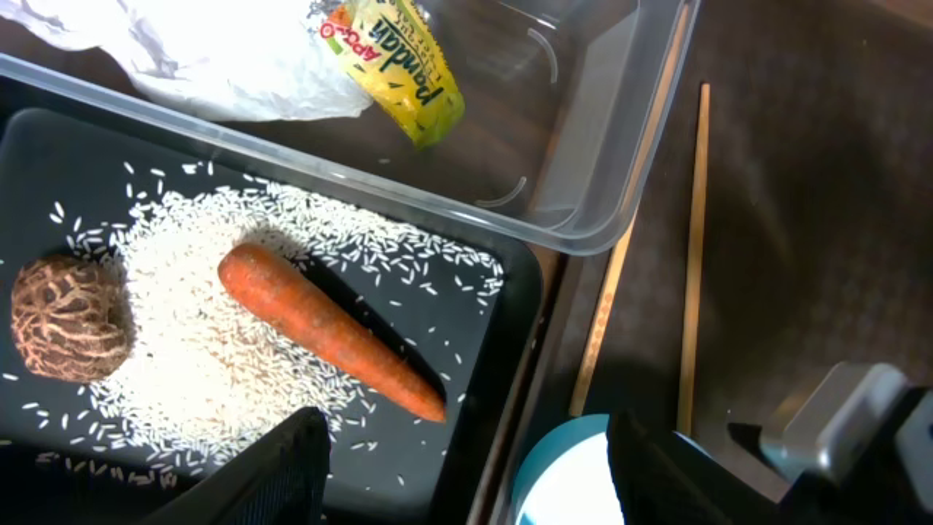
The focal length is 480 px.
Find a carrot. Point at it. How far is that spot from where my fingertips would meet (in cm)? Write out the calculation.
Where the fingertips would meet: pixel (465, 431), depth ≈ 9.5 cm
Carrot: pixel (264, 283), depth ≈ 21.3 cm
Ahead = object depth − fingertip depth = 21.3 − 9.5 = 11.8 cm
Right of the fingertips ≈ -9.2 cm
Down from the fingertips ≈ -2.5 cm
Straight-line distance = √(ahead² + right² + down²) = √(11.8² + (-9.2)² + (-2.5)²) = 15.2 cm
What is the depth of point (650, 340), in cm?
27.9
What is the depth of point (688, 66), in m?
0.273
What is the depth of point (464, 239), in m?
0.257
